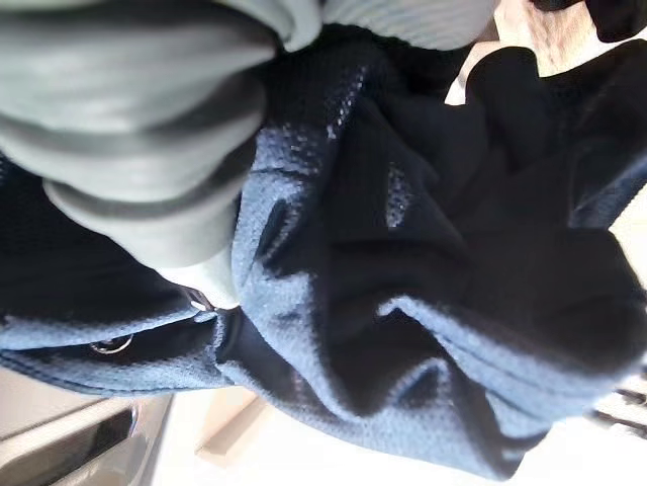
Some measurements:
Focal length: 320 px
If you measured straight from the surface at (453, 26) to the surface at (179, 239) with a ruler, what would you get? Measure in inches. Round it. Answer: 3
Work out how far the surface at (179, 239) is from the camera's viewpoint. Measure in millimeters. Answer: 62
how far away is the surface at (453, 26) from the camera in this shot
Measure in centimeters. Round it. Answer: 6
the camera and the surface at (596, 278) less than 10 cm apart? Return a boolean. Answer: True
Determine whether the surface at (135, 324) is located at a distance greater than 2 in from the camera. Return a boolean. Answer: True
